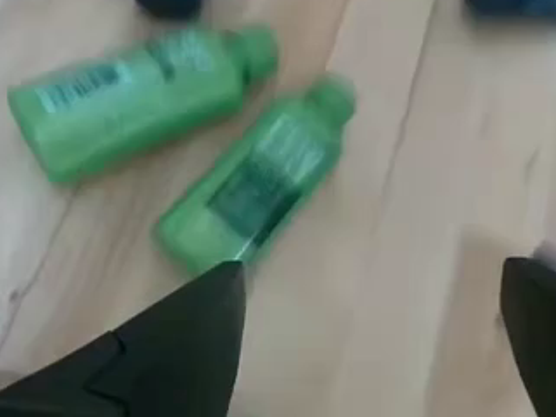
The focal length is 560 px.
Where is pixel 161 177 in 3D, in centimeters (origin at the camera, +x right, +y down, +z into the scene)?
(-4.6, -1.3, 22.9)

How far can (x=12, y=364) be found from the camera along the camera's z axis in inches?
7.92

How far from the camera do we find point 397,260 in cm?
25.1

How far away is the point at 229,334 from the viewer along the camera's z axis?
95mm

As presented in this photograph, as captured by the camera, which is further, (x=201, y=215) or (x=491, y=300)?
(x=491, y=300)

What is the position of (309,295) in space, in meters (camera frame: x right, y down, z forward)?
(0.014, 0.036, 0.236)

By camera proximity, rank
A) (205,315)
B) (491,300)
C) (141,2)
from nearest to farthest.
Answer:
(205,315)
(141,2)
(491,300)

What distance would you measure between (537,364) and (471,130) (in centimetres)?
20.8

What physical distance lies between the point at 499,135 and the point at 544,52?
0.223 feet

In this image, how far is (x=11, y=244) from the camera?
0.209 metres

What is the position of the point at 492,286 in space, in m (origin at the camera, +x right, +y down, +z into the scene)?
(0.103, 0.037, 0.263)

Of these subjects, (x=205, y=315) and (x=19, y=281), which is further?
(x=19, y=281)

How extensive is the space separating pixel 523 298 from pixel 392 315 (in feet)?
0.503

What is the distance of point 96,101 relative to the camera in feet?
0.658

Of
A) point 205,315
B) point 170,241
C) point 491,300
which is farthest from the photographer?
point 491,300

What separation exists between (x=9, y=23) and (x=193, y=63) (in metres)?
0.075

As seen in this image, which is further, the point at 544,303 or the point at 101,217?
the point at 101,217

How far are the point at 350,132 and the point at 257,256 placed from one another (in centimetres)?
8.2

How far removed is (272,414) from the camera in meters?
0.222

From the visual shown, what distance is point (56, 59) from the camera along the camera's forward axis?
227 mm

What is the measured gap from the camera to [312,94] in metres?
0.234

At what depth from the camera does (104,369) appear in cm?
6.6

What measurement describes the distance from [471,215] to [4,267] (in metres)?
0.201
